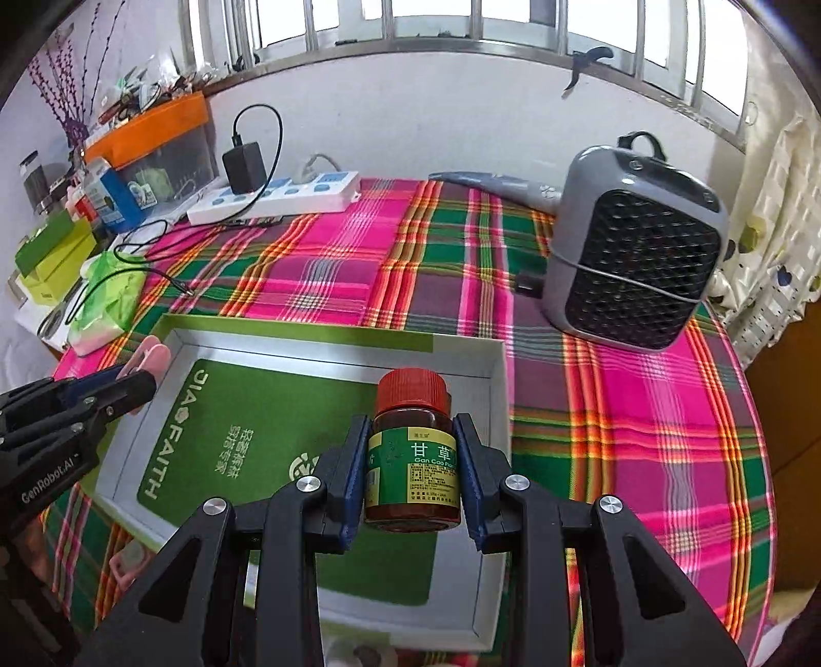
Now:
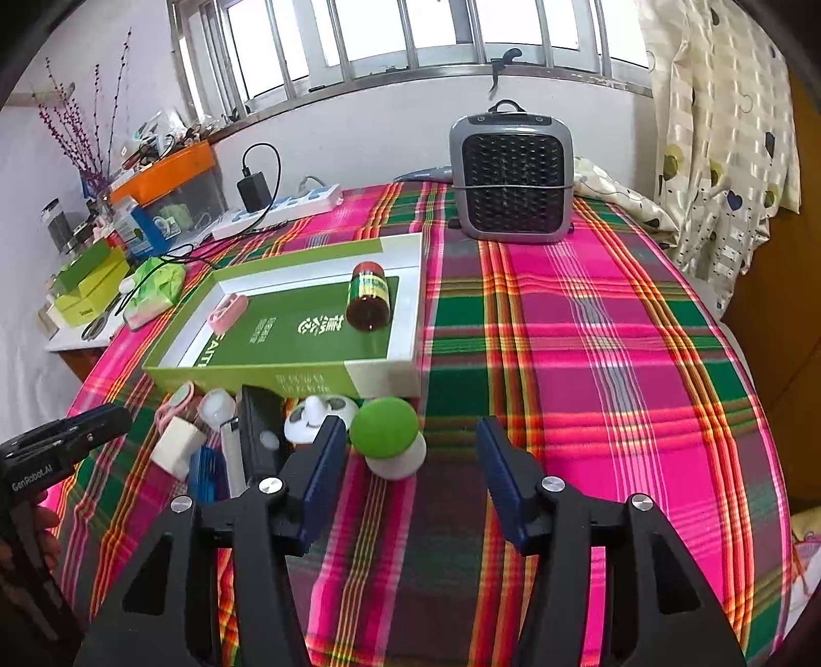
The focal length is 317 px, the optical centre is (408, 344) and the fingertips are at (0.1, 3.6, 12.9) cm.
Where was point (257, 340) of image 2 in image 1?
[227, 472]
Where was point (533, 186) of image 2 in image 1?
[667, 292]
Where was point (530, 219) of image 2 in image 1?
[645, 330]
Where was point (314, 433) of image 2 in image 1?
out of view
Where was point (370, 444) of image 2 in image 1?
out of view
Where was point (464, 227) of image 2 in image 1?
[548, 308]
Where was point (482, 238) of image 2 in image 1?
[569, 332]
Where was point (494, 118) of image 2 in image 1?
[647, 170]
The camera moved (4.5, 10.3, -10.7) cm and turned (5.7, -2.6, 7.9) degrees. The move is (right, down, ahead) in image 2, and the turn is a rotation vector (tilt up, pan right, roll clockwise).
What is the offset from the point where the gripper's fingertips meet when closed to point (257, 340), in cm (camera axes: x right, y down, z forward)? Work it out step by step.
Same point in image 1: (227, 472)
Lens distortion: too large to triangulate
Depth ≈ 25.0 cm
Right of the camera ≈ -12.9 cm
Down from the camera ≈ -0.3 cm
From the fingertips = (right, down, depth) − fingertips = (-12.9, -0.3, 25.0) − (0.1, 3.6, 12.9) = (-13.0, -3.9, 12.1) cm
If I closed now, would that point be between the fingertips? no
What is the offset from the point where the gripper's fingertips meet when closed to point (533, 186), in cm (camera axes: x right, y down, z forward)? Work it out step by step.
Same point in image 1: (667, 292)
Lens distortion: too large to triangulate
Depth ≈ 24.1 cm
Right of the camera ≈ 11.2 cm
Down from the camera ≈ -14.1 cm
From the fingertips = (right, down, depth) − fingertips = (11.2, -14.1, 24.1) − (0.1, 3.6, 12.9) = (11.1, -17.7, 11.2) cm
If I closed now, would that point be between the fingertips? no
